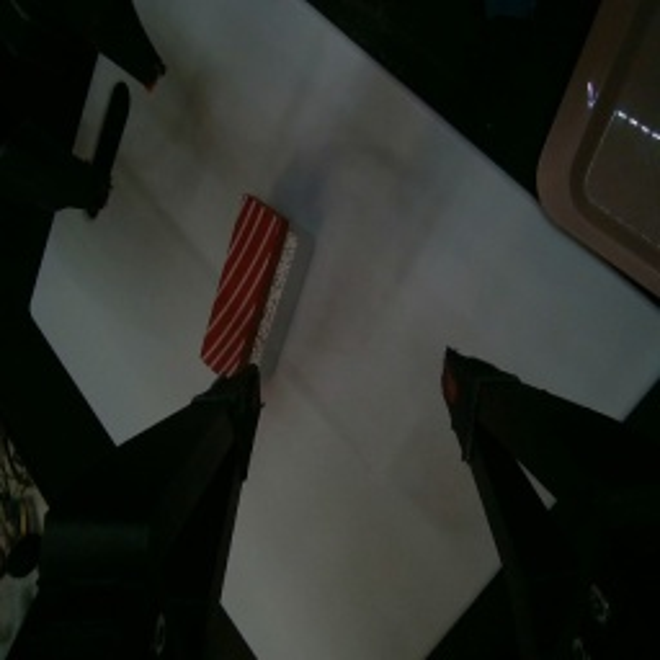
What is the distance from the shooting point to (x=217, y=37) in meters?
0.259

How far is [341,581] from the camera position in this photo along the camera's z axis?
9.12 inches

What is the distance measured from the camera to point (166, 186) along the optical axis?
0.286 m

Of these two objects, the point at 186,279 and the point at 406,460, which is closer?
the point at 406,460

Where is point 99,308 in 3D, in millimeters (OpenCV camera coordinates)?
(-187, -14, 326)

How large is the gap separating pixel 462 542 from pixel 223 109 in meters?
0.237

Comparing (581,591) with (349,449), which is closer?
(581,591)

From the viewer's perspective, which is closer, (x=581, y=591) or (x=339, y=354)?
(x=581, y=591)

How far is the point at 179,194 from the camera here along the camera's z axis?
11.03 inches

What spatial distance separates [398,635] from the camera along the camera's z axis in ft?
0.711

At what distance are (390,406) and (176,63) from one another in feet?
0.743

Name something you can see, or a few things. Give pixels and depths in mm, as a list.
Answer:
- sushi (253, 279): 215 mm
- tray (622, 155): 163 mm

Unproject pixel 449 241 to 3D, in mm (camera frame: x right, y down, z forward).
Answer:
(58, -33, 196)

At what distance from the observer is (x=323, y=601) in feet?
0.782

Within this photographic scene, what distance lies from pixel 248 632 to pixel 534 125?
0.276m

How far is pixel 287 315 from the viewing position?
0.235m

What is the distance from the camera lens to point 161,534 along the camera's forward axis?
0.074 metres

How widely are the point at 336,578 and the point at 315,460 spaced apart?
0.053 m
